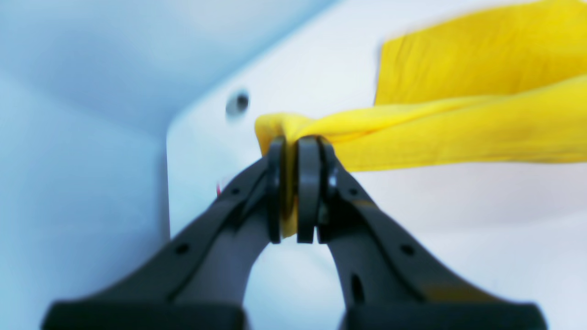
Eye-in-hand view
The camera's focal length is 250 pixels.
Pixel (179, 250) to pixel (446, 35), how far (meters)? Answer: 0.418m
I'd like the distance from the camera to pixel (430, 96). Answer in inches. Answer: 13.3in
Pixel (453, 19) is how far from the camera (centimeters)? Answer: 34.5cm
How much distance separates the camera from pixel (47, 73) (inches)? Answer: 20.2in
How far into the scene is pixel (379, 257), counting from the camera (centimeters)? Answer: 6.4cm
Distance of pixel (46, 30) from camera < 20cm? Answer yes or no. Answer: no
